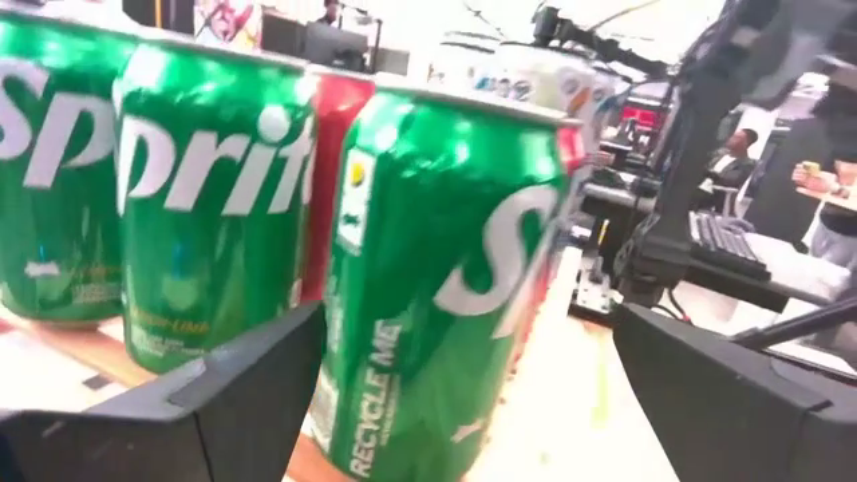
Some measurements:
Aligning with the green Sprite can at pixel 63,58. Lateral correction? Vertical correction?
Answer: Left by 13.5 cm; up by 6.5 cm.
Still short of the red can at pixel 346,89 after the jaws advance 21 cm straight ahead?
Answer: No.
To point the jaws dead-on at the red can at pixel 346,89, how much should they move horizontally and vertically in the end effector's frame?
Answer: Left by 4.8 cm; up by 5.5 cm.
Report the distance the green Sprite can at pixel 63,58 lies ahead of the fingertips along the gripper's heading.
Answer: Approximately 6.1 cm.
